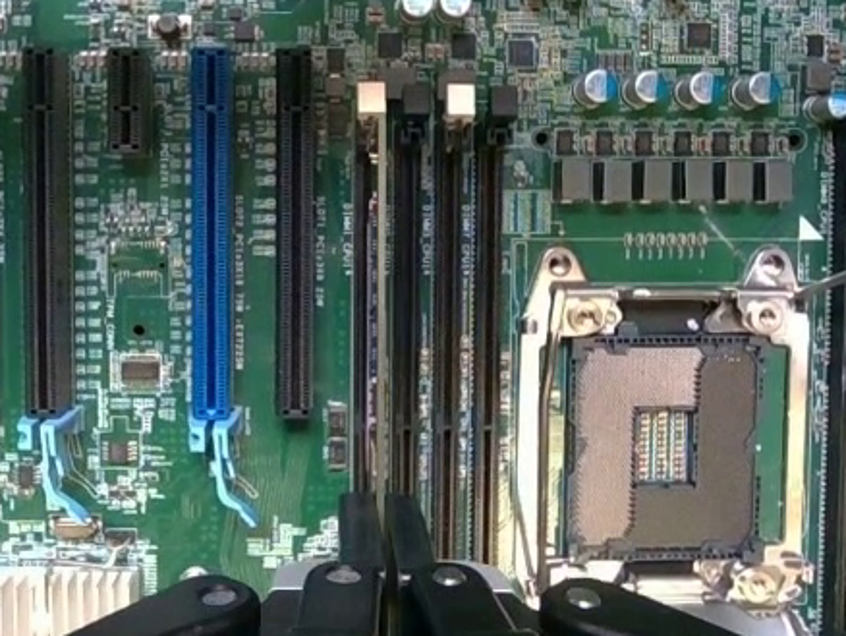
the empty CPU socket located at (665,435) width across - 4.8cm.
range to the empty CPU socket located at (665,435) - 19.7cm.
